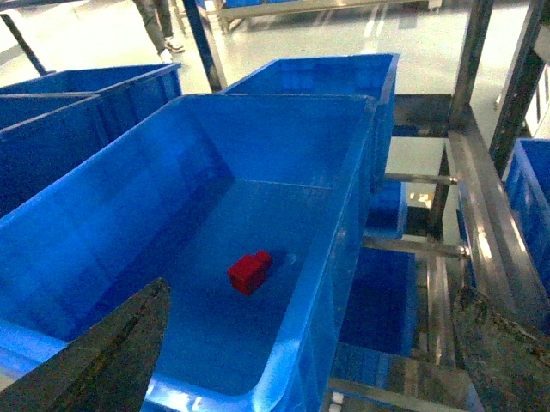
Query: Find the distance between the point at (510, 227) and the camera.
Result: Estimated at 483 mm.
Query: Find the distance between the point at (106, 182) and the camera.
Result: Estimated at 445 mm.
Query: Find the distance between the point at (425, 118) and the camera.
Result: Estimated at 878 mm.
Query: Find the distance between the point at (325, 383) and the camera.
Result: Estimated at 305 mm.
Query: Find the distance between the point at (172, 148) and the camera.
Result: Estimated at 557 mm.
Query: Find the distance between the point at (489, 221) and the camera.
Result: Estimated at 520 mm.
